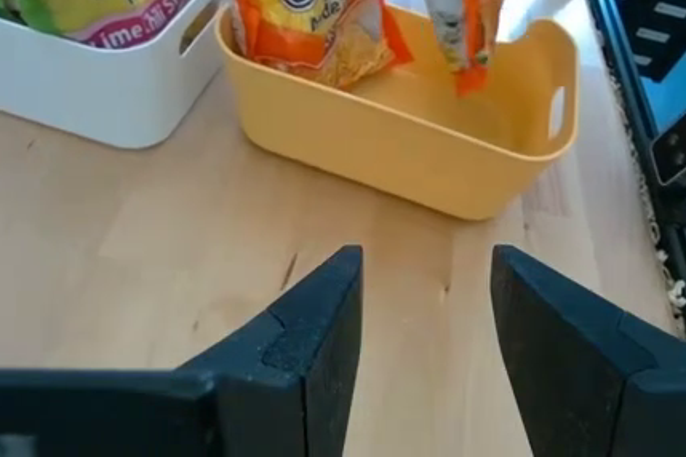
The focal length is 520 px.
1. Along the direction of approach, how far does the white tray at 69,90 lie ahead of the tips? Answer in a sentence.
Depth-wise, along the approach, the white tray at 69,90 lies in front of the fingers by 17.5 cm.
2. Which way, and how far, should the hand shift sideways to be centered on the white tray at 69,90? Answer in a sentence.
The TCP must translate sideways to align with the white tray at 69,90, by 17.4 cm left.
